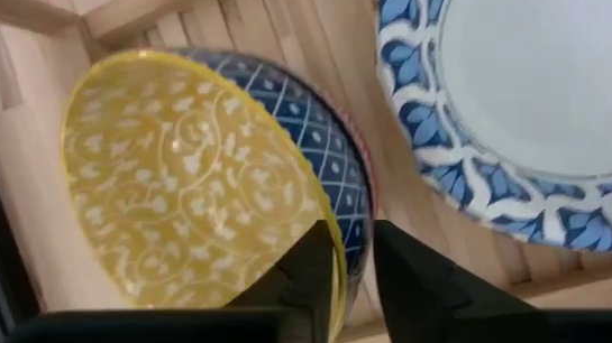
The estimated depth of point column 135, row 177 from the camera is 14 centimetres.
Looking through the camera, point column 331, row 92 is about 20 centimetres away.
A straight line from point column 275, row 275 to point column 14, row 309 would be 30 centimetres long.
